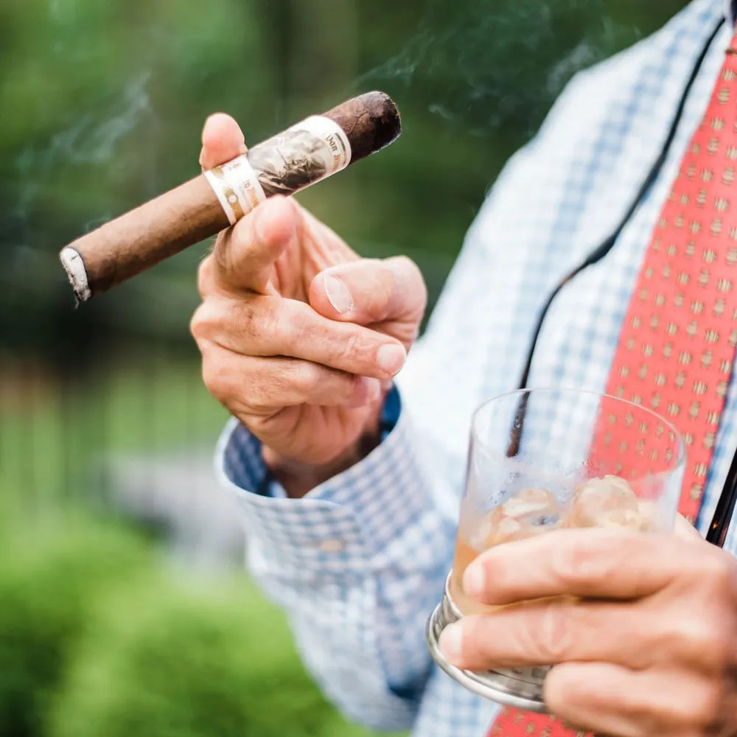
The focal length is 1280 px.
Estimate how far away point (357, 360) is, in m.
0.518
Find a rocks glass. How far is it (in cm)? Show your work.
Position in the image: (555, 493)
Edge pixels: (440, 665), (617, 400)
Size in the image = √((617 − 440)² + (665 − 400)²) = 319 px
Physical size ≈ 11.8 cm
Depth = focal length × physical size / size in the image = 1280 × 11.8 / 319 = 47.3 cm
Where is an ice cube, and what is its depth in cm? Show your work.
Position in the image: (602, 503)
Edge pixels: (568, 514), (634, 494)
Size in the image = √((634 − 568)² + (514 − 494)²) = 69 px
Physical size ≈ 2.4 cm
Depth = focal length × physical size / size in the image = 1280 × 2.4 / 69 = 44.5 cm
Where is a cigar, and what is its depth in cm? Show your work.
Position in the image: (230, 192)
Edge pixels: (68, 275), (395, 107)
Size in the image = √((395 − 68)² + (275 − 107)²) = 368 px
Physical size ≈ 14.5 cm
Depth = focal length × physical size / size in the image = 1280 × 14.5 / 368 = 50.4 cm
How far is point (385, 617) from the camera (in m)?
0.659
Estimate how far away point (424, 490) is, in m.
0.676
